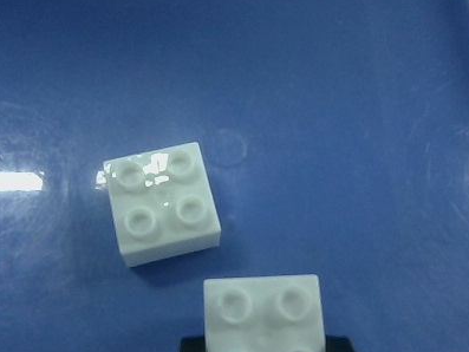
| width across the loose block at <162, 201> | 3.2 cm |
| nearer item, the loose block at <162, 201> vs the held block at <266, 339> | The held block |
